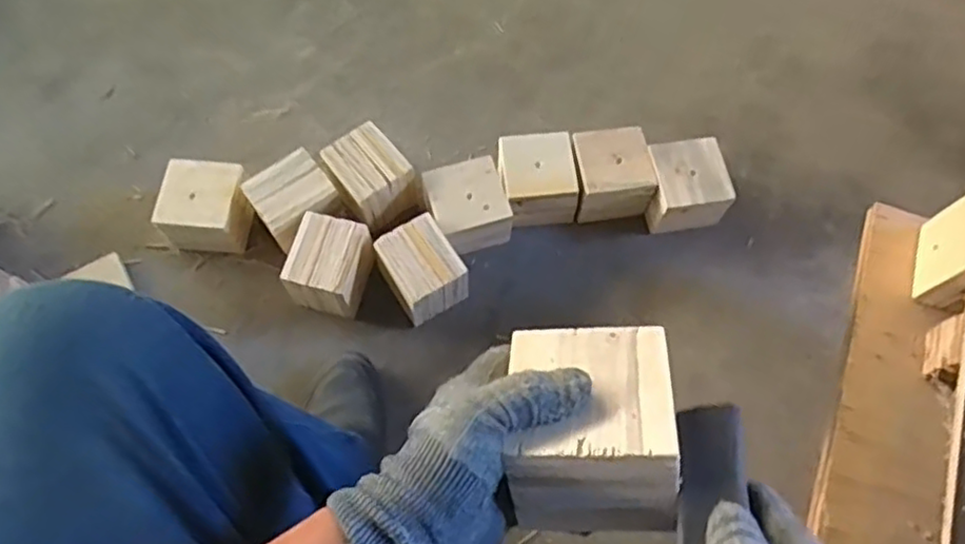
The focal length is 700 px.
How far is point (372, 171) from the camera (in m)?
0.880
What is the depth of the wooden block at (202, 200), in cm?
91.4
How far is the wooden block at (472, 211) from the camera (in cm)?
92.4
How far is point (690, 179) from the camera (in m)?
0.895
